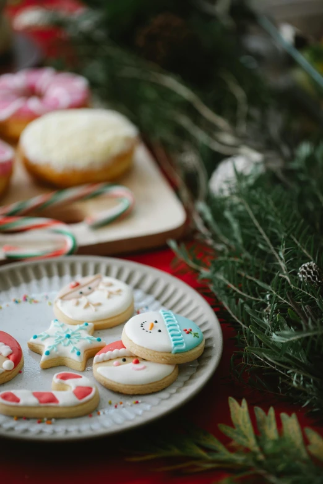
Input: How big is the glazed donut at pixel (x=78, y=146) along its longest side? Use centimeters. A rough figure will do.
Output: around 9 cm
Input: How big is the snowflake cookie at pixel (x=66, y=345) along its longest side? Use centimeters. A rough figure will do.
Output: around 4 cm
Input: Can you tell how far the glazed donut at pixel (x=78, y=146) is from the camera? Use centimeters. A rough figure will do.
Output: It's roughly 63 cm from the lens.
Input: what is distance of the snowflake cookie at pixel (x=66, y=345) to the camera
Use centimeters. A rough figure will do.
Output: The camera is 44 cm from the snowflake cookie at pixel (x=66, y=345).
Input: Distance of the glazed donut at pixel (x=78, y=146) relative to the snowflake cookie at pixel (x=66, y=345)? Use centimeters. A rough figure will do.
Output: It's about 23 cm.
